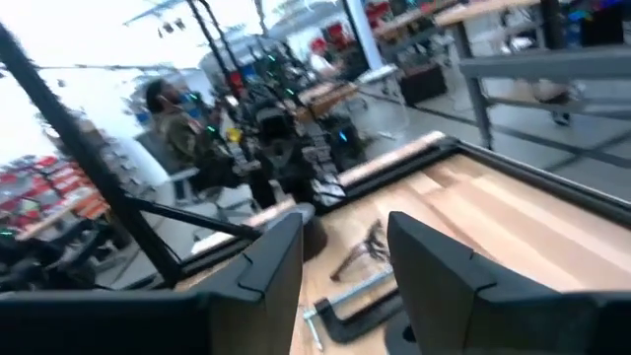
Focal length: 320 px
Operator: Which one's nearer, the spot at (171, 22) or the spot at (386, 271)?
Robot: the spot at (386, 271)
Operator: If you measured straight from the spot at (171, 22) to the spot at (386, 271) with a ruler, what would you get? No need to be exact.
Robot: about 5.7 m
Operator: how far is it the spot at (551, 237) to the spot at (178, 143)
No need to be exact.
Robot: about 2.6 m
